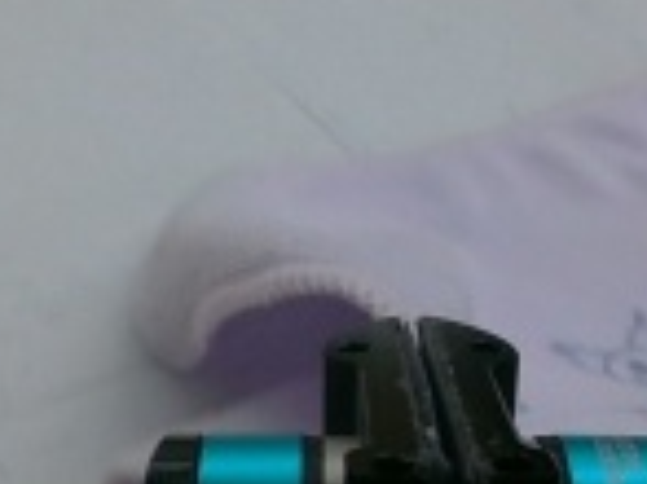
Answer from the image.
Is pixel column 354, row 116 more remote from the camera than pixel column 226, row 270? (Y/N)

Y

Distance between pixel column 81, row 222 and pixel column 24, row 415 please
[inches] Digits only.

2.3

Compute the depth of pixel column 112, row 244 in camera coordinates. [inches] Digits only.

8.7

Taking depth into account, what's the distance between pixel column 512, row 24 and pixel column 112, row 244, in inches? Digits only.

7.0

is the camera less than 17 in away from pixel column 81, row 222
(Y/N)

Y

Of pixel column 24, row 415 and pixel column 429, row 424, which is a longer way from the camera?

pixel column 24, row 415

